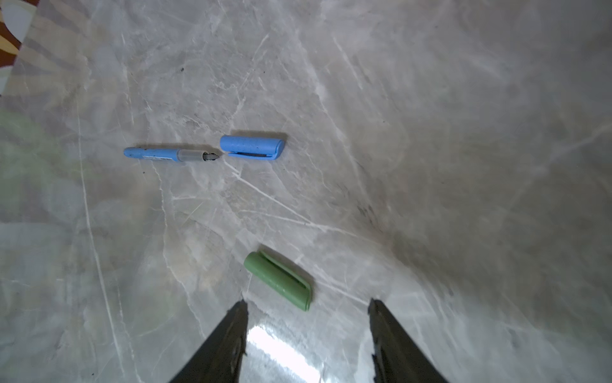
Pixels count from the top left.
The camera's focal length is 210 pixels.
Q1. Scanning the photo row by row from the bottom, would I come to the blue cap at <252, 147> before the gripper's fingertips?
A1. No.

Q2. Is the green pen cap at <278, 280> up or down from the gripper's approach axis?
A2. It's down.

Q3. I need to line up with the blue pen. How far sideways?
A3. I'd say 0.133 m left.

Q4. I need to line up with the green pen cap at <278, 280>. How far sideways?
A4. I'd say 0.021 m left.

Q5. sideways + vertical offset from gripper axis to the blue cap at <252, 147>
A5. Move 0.045 m left and 0.038 m up.

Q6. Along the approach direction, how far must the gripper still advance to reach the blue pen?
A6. Approx. 0.137 m.

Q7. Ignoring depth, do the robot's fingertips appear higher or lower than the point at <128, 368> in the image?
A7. In the image, the robot's fingertips appear higher than the point at <128, 368>.

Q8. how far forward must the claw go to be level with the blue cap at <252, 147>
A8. Roughly 0.112 m.

